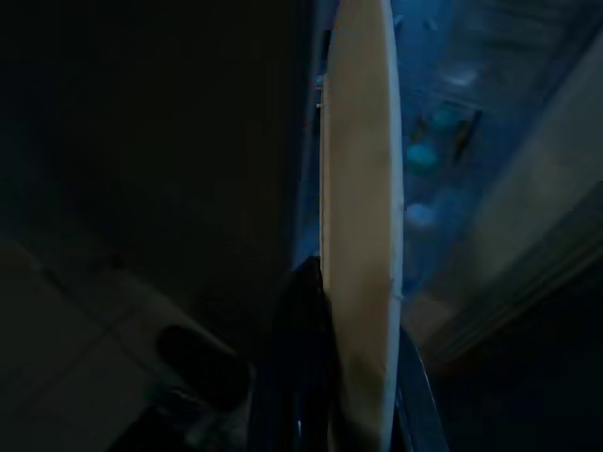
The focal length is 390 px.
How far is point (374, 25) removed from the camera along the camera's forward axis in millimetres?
66

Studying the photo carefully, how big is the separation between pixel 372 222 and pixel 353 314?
0.017 meters

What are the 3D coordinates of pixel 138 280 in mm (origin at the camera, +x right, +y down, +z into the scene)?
(-376, 133, 856)

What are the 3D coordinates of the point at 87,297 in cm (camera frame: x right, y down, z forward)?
(-51.4, 17.9, 89.2)

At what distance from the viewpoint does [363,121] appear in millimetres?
68

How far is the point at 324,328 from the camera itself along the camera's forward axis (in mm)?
75

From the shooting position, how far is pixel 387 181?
5.9cm

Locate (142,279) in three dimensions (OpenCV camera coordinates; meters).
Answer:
(-0.347, 0.124, 0.812)

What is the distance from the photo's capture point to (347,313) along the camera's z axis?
69 mm

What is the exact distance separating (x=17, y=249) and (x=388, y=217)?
102.3 centimetres

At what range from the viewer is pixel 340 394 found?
0.070 m

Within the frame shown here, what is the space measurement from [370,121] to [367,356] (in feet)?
0.131

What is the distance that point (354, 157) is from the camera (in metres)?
0.070

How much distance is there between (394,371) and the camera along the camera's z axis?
0.059 metres

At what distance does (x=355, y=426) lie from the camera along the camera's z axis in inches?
2.63

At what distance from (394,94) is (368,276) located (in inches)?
1.16
